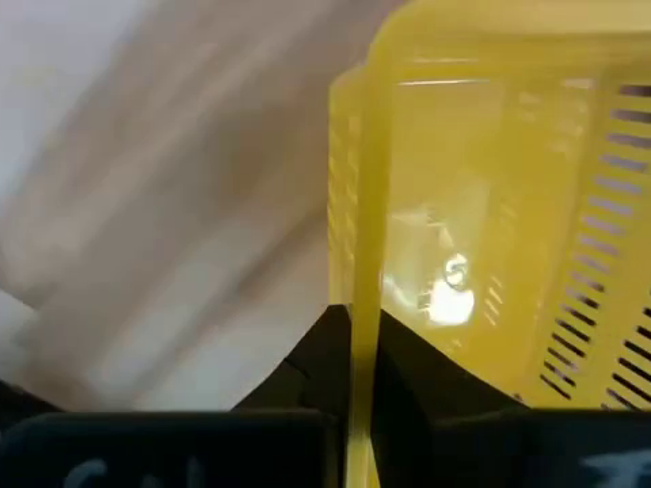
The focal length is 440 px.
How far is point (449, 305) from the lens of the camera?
182 millimetres

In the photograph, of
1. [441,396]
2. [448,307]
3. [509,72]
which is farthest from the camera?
[448,307]

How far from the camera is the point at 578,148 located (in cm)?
16.7

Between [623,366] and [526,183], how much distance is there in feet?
0.251

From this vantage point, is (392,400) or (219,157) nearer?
(392,400)

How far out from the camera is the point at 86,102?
12.8 centimetres

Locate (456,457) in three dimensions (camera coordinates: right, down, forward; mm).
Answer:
(15, 24, 49)

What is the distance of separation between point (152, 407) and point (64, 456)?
0.529 ft

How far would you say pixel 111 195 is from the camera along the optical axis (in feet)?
0.462

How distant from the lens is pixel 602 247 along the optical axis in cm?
16.7

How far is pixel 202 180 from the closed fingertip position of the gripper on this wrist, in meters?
0.074

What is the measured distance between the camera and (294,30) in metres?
0.139

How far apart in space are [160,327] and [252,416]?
0.473ft

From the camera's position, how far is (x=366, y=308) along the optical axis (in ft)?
0.264

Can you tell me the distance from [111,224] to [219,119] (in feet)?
0.165

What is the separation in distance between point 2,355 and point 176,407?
0.224 feet

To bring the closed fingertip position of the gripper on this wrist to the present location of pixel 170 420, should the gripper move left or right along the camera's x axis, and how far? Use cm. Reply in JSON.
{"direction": "left", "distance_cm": 1.8}

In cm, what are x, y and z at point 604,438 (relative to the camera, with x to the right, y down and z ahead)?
(2.3, 1.6, 3.6)

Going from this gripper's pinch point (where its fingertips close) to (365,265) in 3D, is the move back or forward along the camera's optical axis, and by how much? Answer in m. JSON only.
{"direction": "back", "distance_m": 0.031}

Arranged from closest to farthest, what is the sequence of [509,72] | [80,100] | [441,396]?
[441,396]
[80,100]
[509,72]

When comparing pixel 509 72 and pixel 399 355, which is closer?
pixel 399 355

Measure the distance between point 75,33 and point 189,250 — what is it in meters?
0.075

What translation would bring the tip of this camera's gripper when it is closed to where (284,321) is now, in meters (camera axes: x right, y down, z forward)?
(-0.023, 0.012, 0.073)

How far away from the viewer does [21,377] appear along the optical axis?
156 mm

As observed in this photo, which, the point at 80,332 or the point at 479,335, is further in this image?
the point at 479,335

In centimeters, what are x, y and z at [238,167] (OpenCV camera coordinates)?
(-3.0, -2.6, 15.1)

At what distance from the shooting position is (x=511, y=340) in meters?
0.195
